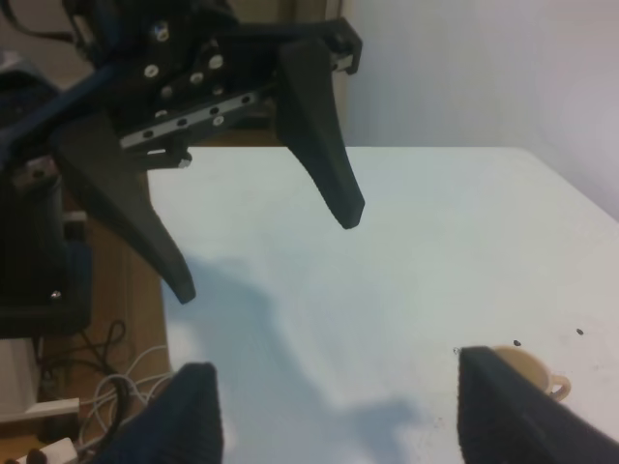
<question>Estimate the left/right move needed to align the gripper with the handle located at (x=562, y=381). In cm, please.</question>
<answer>20.0 to the right</answer>
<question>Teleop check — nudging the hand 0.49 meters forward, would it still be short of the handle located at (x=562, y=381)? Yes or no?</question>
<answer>No</answer>
